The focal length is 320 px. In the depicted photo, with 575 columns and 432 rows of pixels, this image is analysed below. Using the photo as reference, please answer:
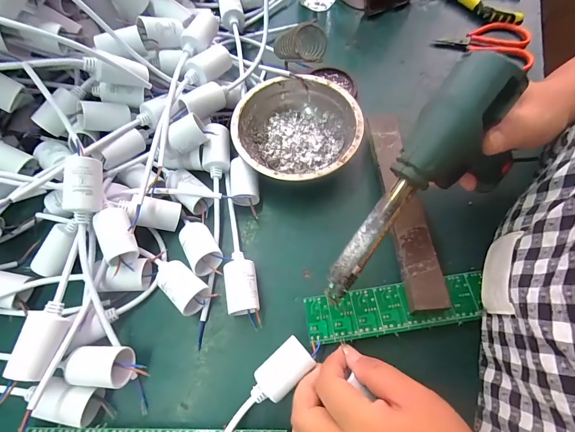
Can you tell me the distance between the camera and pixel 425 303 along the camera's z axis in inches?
10.19

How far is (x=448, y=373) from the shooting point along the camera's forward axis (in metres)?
0.26

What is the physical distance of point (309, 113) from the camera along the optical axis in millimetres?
366

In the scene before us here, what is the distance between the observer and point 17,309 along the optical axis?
282 mm

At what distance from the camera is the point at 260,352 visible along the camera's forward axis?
278 mm

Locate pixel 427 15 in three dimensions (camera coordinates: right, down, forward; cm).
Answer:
(18.0, -25.9, 41.8)

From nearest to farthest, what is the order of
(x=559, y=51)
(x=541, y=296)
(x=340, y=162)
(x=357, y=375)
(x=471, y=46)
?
(x=541, y=296), (x=357, y=375), (x=340, y=162), (x=471, y=46), (x=559, y=51)

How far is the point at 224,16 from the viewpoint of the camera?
15.29 inches

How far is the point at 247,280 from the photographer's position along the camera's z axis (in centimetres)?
27.7

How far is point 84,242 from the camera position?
0.864 feet

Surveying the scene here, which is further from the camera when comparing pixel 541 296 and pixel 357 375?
pixel 357 375

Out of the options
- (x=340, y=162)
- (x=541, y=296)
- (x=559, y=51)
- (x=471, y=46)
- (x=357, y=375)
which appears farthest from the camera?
(x=559, y=51)

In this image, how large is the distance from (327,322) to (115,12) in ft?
1.25

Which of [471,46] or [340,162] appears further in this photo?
[471,46]

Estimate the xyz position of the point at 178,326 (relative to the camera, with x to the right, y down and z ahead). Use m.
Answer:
(-0.097, 0.098, 0.288)

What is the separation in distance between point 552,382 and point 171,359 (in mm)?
267

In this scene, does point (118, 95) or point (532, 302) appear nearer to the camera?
point (532, 302)

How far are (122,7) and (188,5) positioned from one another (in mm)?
97

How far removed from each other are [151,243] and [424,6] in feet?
1.46

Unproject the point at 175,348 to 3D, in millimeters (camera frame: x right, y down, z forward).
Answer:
(-97, 116, 282)

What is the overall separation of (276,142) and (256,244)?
11.3cm

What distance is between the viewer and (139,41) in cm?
31.8

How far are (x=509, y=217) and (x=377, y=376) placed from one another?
15.5 centimetres
